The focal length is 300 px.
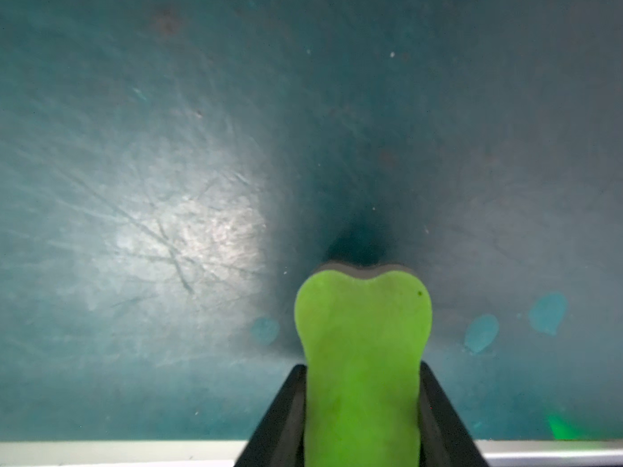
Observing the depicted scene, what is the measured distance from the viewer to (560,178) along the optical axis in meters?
0.097

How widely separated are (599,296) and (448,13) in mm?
122

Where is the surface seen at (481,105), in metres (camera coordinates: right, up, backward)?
(0.055, 0.038, -0.089)

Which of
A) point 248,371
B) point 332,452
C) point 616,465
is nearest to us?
point 332,452

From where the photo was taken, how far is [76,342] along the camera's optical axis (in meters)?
0.119

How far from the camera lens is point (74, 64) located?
0.088 metres

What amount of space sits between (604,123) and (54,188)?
17.8 centimetres

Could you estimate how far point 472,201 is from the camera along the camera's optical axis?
3.94 inches

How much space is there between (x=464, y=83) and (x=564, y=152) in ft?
0.144

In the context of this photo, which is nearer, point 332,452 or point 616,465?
point 332,452

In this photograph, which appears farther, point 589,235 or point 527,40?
point 589,235

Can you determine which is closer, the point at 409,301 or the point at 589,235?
the point at 409,301

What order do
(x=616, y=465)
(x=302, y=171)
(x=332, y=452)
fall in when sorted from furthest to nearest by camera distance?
(x=616, y=465)
(x=302, y=171)
(x=332, y=452)

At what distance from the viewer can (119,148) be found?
0.094 meters

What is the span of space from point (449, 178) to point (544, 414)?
0.124 meters

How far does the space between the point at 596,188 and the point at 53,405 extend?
216mm

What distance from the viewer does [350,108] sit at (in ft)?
0.295

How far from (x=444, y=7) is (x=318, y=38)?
38 mm

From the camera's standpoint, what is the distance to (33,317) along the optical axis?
0.379 feet

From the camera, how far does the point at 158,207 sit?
100 mm

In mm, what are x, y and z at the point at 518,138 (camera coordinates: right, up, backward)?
(70, 30, -92)

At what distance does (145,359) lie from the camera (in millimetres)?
122

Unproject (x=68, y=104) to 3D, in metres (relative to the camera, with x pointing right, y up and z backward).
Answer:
(-0.067, 0.034, -0.091)
